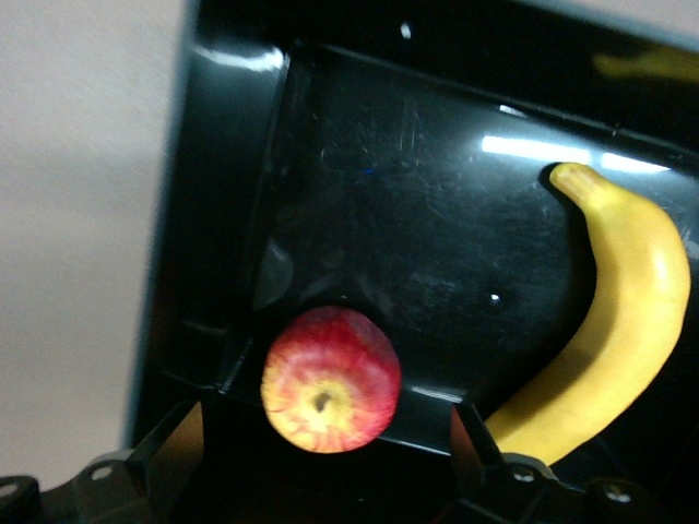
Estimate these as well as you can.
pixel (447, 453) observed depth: 0.28 meters
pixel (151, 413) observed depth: 0.18 meters
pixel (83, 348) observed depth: 0.28 meters
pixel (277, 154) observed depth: 0.24 meters
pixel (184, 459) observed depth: 0.13 meters
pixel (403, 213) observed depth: 0.24 meters
